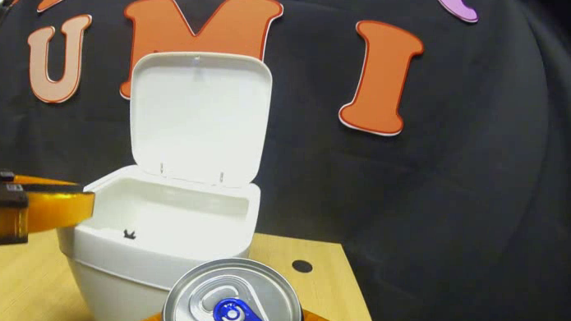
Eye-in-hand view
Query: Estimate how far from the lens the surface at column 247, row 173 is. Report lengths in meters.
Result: Roughly 0.358 meters from the viewpoint.
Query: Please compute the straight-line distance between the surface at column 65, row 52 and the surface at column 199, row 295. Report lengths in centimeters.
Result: roughly 75.6 centimeters
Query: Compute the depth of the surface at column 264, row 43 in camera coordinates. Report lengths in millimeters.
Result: Maybe 491 millimeters.
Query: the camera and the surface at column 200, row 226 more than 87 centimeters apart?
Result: no
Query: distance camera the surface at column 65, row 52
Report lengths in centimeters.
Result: Maybe 45.5 centimeters.
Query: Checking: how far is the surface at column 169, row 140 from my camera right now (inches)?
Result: Approximately 13.4 inches.
